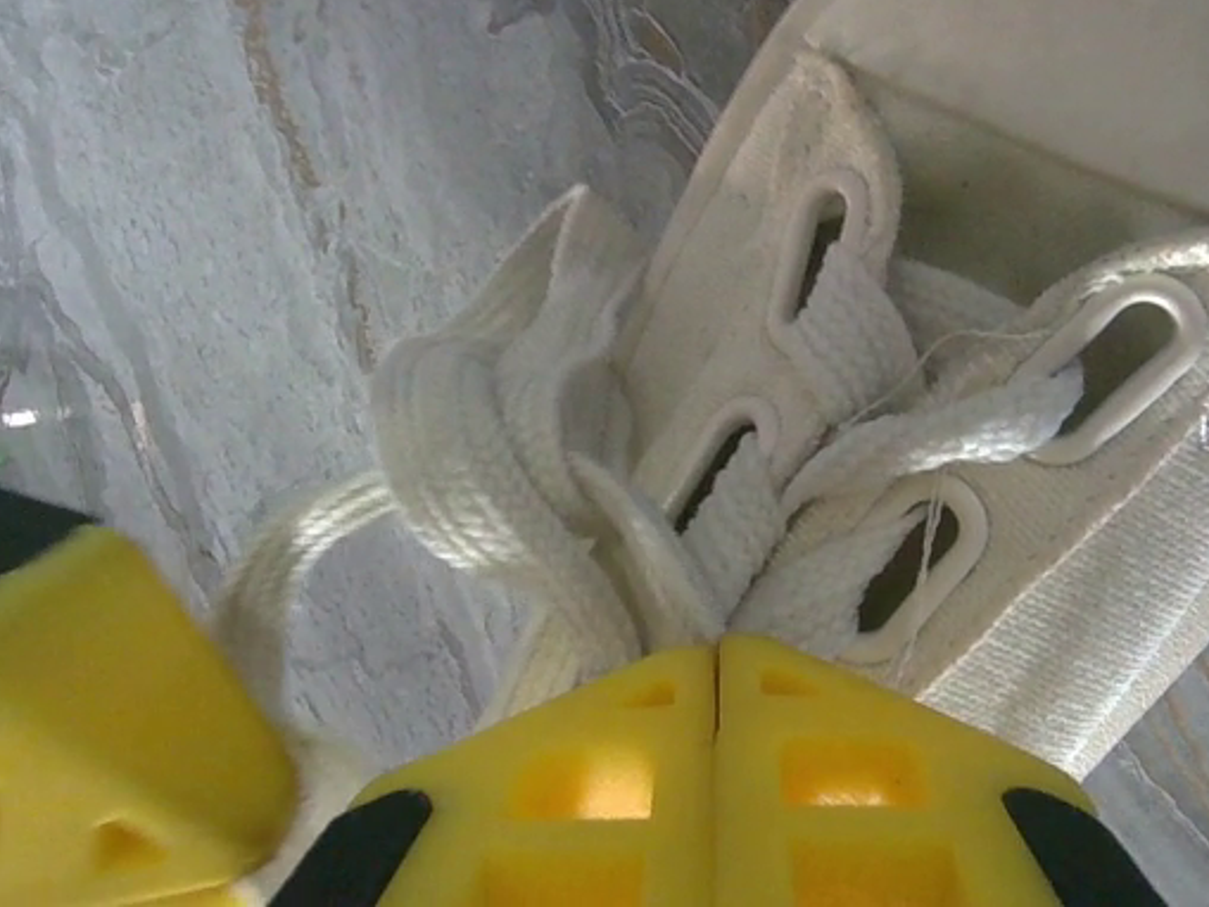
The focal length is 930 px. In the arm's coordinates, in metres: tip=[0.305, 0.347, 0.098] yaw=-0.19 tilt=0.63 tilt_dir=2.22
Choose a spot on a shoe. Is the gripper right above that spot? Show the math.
Shoe: pixel (1131, 219)
Where the gripper would land: (768, 648)
Error right in the picture ≈ 0.037 m
Error up in the picture ≈ 0.047 m
Picture right, in the arm's axes = (cos(yaw), sin(yaw)) = (cos(-0.19), sin(-0.19)) = (0.982, -0.189)
Picture up, in the arm's axes = (-sin(yaw), cos(yaw)) = (0.189, 0.982)
Move = error right × picture right + error up × picture up = 0.037 × (0.982, -0.189) + 0.047 × (0.189, 0.982) = (0.045, 0.039) m
New position = tip + move = (0.305, 0.347) + (0.045, 0.039) = (0.350, 0.386) m
Length of the move = √(0.045² + 0.039²) = 0.060 m
Lined up (within 0.02 m)? 0.060 ≥ 0.02, so no
